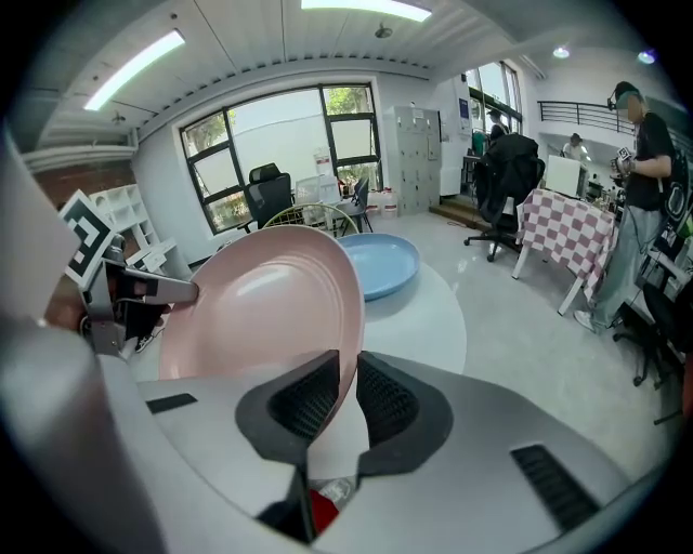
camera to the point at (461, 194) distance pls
~2.75 m.

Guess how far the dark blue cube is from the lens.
There isn't a dark blue cube in this view.

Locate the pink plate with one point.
(260, 314)

